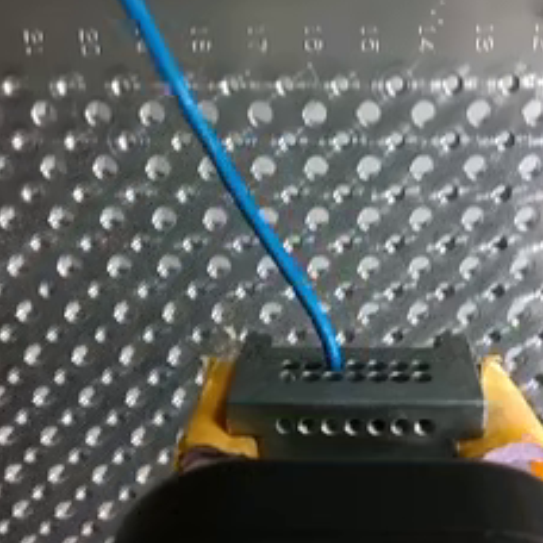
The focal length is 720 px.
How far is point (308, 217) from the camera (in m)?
0.277
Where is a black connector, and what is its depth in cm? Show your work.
Pixel: (353, 394)
Opposite edges: (227, 395), (482, 399)
Size in the image = sqrt((482 - 227)^2 + (399 - 395)^2) = 255 px
True size: about 4.1 cm
Distance = focal length * true size / size in the image = 720 * 4.1 / 255 = 11.6 cm
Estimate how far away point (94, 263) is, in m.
0.287
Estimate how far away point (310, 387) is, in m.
0.118
